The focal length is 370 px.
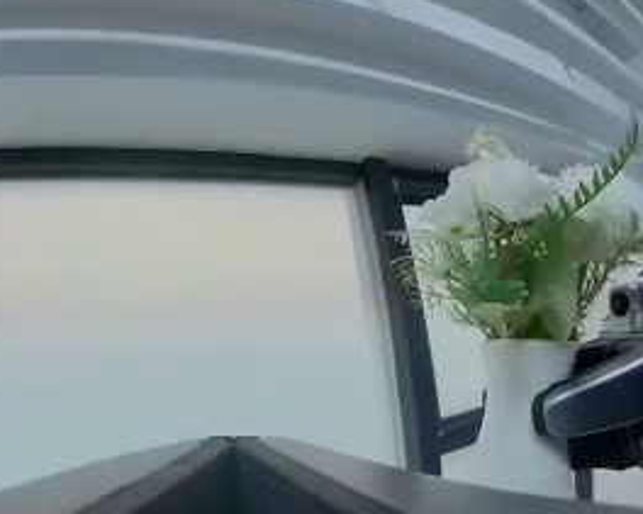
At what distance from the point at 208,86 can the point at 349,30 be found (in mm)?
465

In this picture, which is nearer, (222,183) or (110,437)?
(110,437)

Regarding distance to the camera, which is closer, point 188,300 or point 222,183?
point 188,300

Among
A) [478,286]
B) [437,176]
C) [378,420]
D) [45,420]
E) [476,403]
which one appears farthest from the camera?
[437,176]

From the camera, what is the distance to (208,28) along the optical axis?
2.640 feet

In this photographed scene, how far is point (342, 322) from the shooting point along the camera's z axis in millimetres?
1084

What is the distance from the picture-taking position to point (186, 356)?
84.7cm

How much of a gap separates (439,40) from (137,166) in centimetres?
96.3

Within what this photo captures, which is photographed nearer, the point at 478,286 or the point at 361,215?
the point at 478,286

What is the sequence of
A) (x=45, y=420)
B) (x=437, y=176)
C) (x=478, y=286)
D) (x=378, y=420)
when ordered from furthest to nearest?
(x=437, y=176) → (x=378, y=420) → (x=45, y=420) → (x=478, y=286)

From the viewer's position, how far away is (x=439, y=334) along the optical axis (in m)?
1.197

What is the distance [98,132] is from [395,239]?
0.905 m

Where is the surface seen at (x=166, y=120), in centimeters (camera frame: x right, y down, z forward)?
(-36.8, -34.3, 81.9)

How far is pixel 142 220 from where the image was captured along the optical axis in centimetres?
89.4

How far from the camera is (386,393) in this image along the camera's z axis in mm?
1084

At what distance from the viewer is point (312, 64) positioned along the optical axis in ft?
2.939

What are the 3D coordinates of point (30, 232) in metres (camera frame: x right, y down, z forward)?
(-0.726, -0.065, 0.741)

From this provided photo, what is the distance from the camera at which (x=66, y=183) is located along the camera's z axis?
2.693 feet

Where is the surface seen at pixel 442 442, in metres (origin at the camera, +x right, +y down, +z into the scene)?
(0.368, 0.529, 1.029)

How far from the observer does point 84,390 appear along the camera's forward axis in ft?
2.316

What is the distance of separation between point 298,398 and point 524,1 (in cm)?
127.1

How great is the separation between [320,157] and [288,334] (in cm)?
55.8

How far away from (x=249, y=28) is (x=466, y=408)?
1.300m
